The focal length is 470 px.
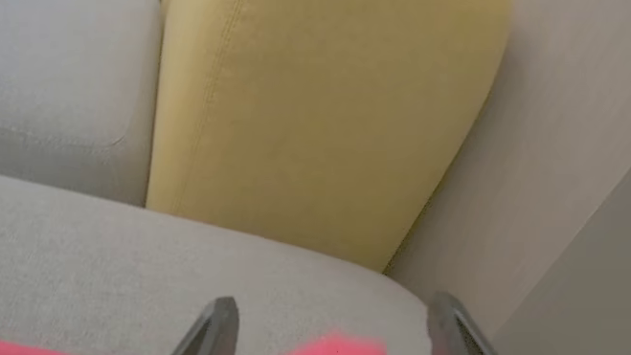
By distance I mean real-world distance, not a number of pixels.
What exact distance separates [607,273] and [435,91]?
250mm

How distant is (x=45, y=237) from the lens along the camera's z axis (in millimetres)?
299

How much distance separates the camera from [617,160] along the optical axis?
401 mm

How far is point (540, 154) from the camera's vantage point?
18.86 inches

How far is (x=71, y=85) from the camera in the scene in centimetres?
59.3

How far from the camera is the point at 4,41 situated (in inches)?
23.36

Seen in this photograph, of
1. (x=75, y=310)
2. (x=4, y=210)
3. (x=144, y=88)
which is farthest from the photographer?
(x=144, y=88)

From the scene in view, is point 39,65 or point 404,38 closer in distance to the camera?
point 404,38

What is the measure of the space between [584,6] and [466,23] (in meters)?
0.118

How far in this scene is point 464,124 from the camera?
20.95 inches

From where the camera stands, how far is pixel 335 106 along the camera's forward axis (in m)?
0.486

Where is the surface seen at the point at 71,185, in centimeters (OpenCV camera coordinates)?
(-26.0, 0.9, 51.5)

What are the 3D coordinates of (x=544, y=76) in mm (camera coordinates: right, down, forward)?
(234, -102, 506)

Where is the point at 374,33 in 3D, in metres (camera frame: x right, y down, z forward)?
(0.055, -0.129, 0.465)

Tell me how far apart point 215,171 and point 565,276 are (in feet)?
1.184

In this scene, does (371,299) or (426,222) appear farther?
(426,222)

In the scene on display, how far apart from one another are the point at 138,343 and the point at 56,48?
534 millimetres

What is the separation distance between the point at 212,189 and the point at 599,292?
41.5 centimetres

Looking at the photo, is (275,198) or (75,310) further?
(275,198)

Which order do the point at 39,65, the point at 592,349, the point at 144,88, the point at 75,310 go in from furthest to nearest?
1. the point at 144,88
2. the point at 39,65
3. the point at 592,349
4. the point at 75,310

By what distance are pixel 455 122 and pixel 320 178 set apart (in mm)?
157

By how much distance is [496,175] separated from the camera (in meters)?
0.522

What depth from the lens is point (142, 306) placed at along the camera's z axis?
0.904 feet
